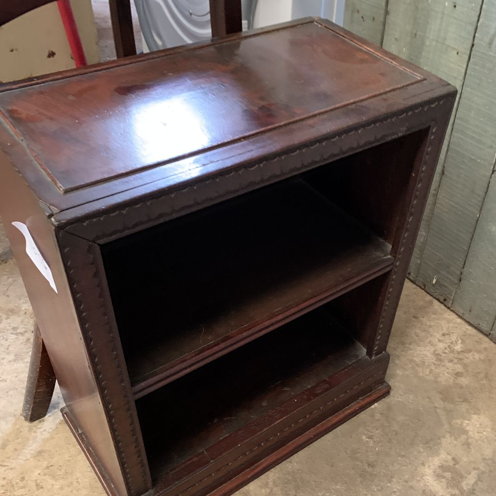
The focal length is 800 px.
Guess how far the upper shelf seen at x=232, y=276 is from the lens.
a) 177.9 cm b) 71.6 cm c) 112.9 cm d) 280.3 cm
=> c) 112.9 cm
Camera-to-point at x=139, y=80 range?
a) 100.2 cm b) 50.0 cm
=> a) 100.2 cm
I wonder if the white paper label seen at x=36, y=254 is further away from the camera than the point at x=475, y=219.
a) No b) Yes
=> a) No
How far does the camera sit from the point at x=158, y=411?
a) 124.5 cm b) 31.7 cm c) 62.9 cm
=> a) 124.5 cm
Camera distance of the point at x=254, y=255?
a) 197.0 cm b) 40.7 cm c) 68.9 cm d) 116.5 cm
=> d) 116.5 cm
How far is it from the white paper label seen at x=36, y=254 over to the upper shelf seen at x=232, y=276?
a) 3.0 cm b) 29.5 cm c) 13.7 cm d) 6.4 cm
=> b) 29.5 cm
